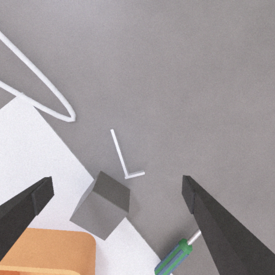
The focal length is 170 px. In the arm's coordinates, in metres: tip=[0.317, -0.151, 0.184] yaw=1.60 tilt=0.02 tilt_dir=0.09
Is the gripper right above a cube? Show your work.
Cube: pixel (102, 206)
Going straight down, the gripper lands at: (125, 146)
Gap right in the image ≈ -0.025 m
Gap up in the image ≈ -0.054 m
Image right, in the arm's axes = (cos(yaw), sin(yaw)) = (cos(1.60), sin(1.60)) = (-0.029, 1.000)
Image up, in the arm's axes = (-sin(yaw), cos(yaw)) = (-1.000, -0.029)
Move = gap right * image right + gap up * image up = -0.025 * (-0.029, 1.000) + (-0.054) * (-1.000, -0.029) = (0.055, -0.023) m
Target = tip + move = (0.317, -0.151) + (0.055, -0.023) = (0.372, -0.174) m
Distance to move = sqrt(0.055^2 + (-0.023)^2) = 0.060 m
Lined up (within 0.02 m)? 0.060 >= 0.02, so no
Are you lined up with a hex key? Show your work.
Hex key: pixel (122, 157)
Going straight down, the gripper lands at: (125, 146)
Gap right in the image ≈ -0.004 m
Gap up in the image ≈ -0.013 m
Image right, in the arm's axes = (cos(yaw), sin(yaw)) = (cos(1.60), sin(1.60)) = (-0.029, 1.000)
Image up, in the arm's axes = (-sin(yaw), cos(yaw)) = (-1.000, -0.029)
Move = gap right * image right + gap up * image up = -0.004 * (-0.029, 1.000) + (-0.013) * (-1.000, -0.029) = (0.013, -0.004) m
Target = tip + move = (0.317, -0.151) + (0.013, -0.004) = (0.330, -0.155) m
Distance to move = sqrt(0.013^2 + (-0.004)^2) = 0.014 m
Lined up (within 0.02 m)? 0.014 < 0.02, so yes
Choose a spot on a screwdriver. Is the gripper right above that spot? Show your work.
Screwdriver: pixel (176, 255)
Going straight down, the gripper lands at: (125, 146)
Gap right in the image ≈ 0.074 m
Gap up in the image ≈ -0.165 m
Image right, in the arm's axes = (cos(yaw), sin(yaw)) = (cos(1.60), sin(1.60)) = (-0.029, 1.000)
Image up, in the arm's axes = (-sin(yaw), cos(yaw)) = (-1.000, -0.029)
Move = gap right * image right + gap up * image up = 0.074 * (-0.029, 1.000) + (-0.165) * (-1.000, -0.029) = (0.163, 0.079) m
Target = tip + move = (0.317, -0.151) + (0.163, 0.079) = (0.480, -0.072) m
Distance to move = sqrt(0.163^2 + 0.079^2) = 0.181 m
Lined up (within 0.02 m)? 0.181 >= 0.02, so no
